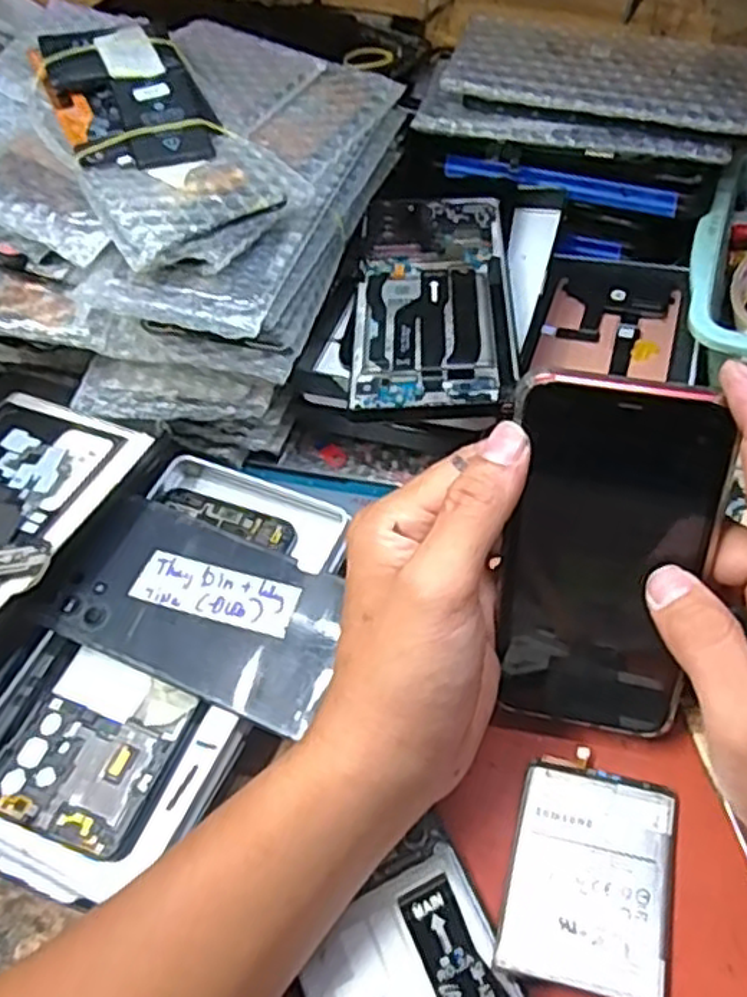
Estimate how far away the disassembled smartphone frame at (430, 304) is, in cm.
39.8
